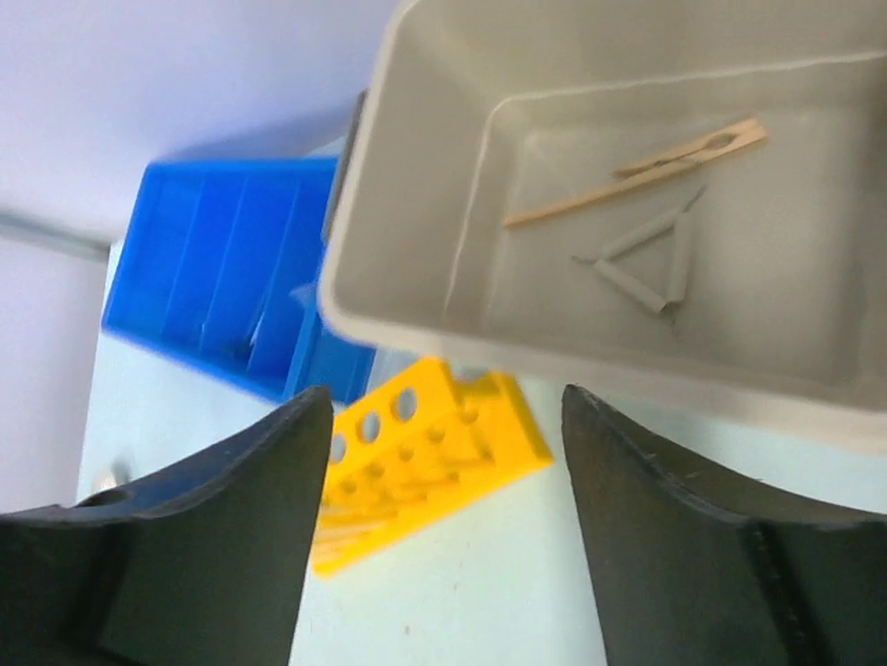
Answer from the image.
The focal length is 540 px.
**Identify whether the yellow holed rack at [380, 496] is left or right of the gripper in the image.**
left

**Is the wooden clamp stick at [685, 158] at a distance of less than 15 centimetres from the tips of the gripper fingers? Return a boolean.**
false

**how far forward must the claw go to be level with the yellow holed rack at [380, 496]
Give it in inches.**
about 3.2 inches

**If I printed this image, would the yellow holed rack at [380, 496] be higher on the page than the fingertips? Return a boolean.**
false

